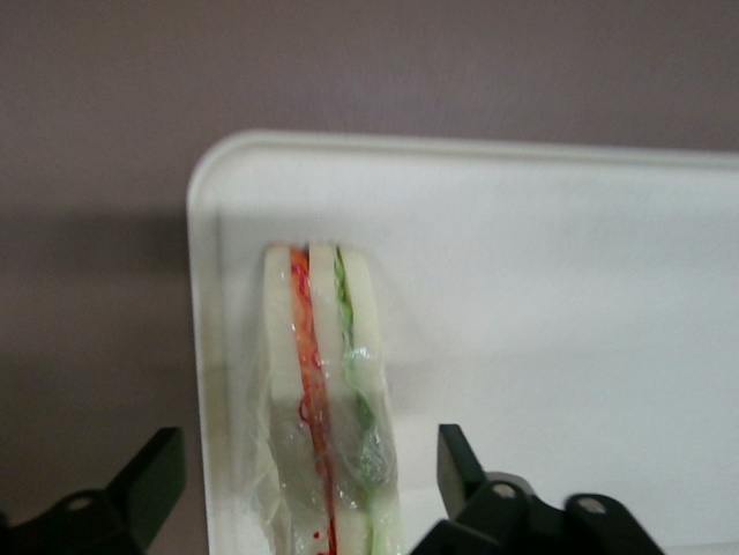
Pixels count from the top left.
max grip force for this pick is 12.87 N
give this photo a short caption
wrapped sandwich in a white tray
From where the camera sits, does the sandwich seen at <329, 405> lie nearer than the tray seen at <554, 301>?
yes
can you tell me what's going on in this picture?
a plastic-wrapped sandwich with red and green fillings lies in a white tray on a brownish surface, with black gripper jaws reaching in from the bottom.
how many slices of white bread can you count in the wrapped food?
three slices
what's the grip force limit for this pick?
12.87 N
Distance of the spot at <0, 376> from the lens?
22.1 cm
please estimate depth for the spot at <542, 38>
21.5 cm
